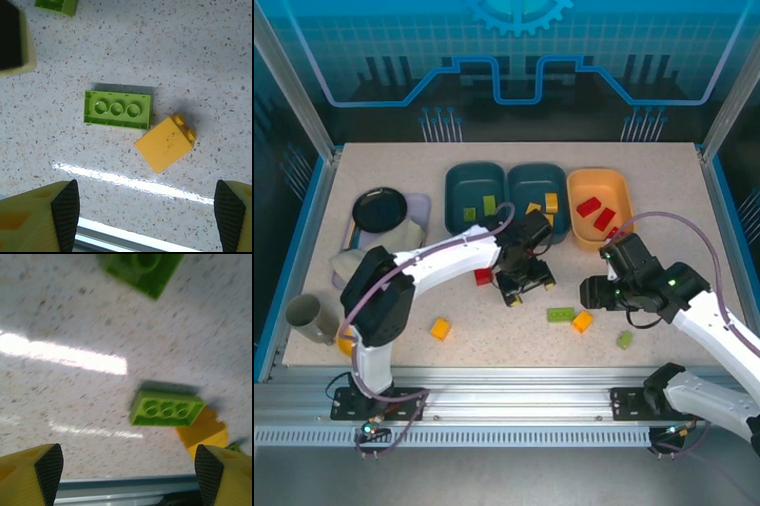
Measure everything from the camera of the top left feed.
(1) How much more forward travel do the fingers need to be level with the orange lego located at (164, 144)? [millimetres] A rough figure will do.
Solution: 103
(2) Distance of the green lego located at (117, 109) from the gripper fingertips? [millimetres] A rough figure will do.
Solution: 154
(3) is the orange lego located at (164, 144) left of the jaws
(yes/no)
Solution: no
